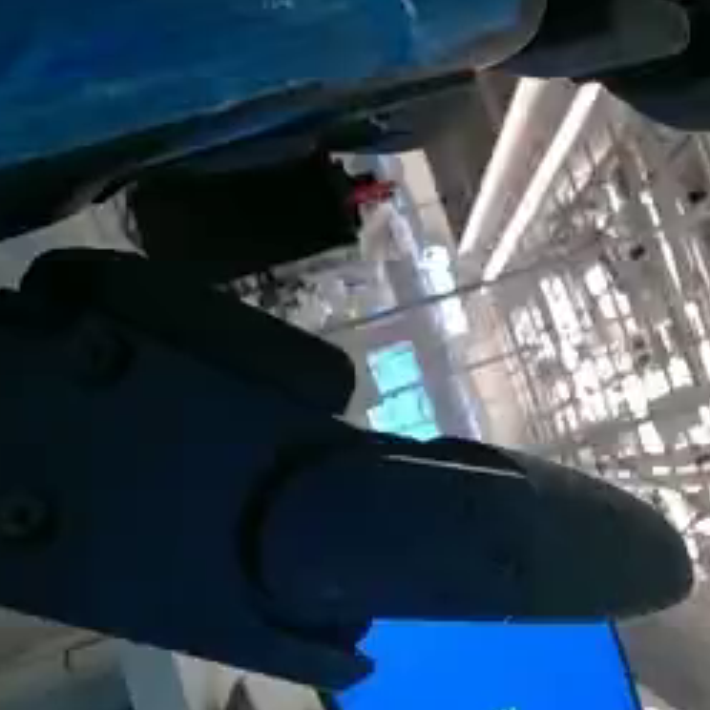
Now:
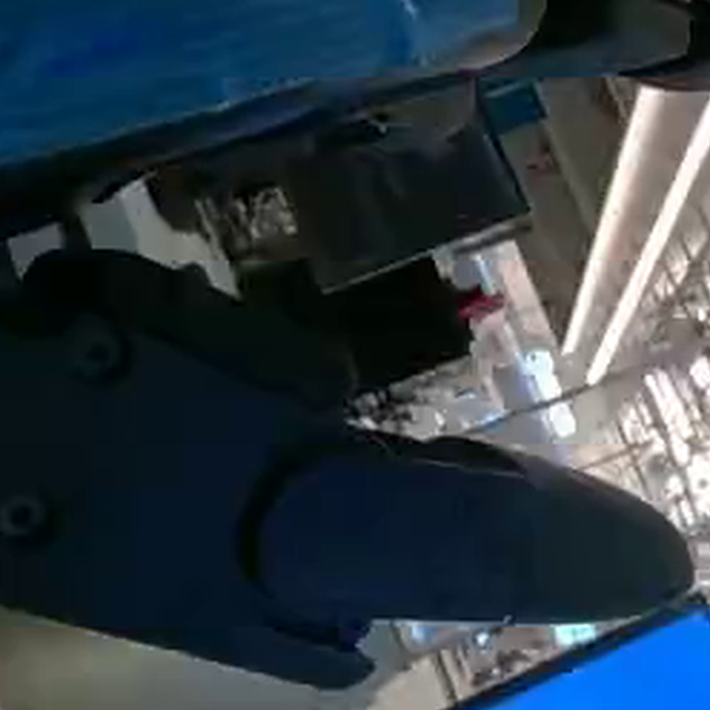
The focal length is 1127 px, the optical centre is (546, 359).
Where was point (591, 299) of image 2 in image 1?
[491, 197]
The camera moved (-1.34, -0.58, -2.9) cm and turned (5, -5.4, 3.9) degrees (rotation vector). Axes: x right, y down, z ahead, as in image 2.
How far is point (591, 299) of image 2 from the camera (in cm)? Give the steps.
Match in image 1: (491, 197)
Lens distortion: small
Without the rotation = (491, 197) rotated by (-5, 5.4, -3.9) degrees = (590, 297)
Disparity in y = 297 - 299 = -2 px, too small to triangulate
Depth ≈ 590.2 cm
